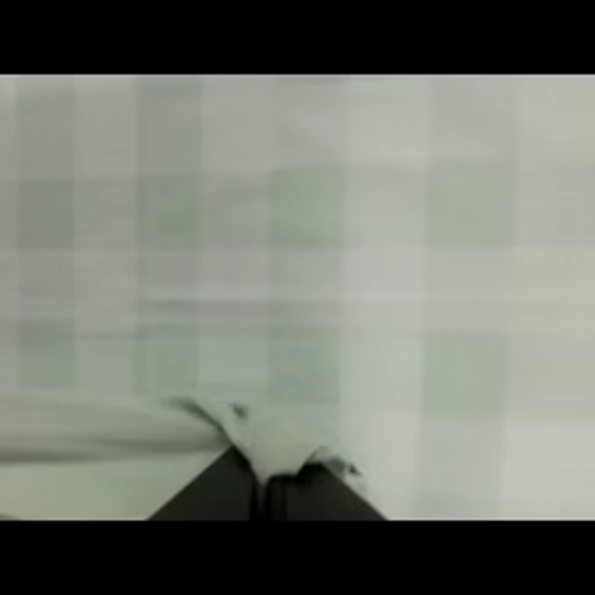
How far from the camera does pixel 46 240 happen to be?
1.175 ft

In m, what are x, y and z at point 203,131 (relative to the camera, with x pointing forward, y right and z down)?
(0.321, -0.029, -0.105)

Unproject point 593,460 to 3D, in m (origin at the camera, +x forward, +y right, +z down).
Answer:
(0.283, 0.155, 0.060)

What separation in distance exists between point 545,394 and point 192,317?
0.183m

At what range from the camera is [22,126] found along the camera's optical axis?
34.8 cm

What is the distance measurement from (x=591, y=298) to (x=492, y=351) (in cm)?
4.8

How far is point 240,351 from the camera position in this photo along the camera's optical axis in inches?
13.03

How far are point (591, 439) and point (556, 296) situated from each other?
0.224ft

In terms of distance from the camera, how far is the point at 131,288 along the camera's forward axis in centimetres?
34.6

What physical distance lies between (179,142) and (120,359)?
0.127 m

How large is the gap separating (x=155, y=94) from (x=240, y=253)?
98 mm

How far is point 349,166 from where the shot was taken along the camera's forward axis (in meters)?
0.305

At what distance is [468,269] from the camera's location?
29.4 centimetres

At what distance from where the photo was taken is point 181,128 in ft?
1.059

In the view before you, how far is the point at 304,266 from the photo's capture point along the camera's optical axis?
317 millimetres

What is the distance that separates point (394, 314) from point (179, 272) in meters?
0.119

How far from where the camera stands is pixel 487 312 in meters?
0.293

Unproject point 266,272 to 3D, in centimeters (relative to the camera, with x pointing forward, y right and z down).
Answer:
(32.3, 0.5, -3.1)
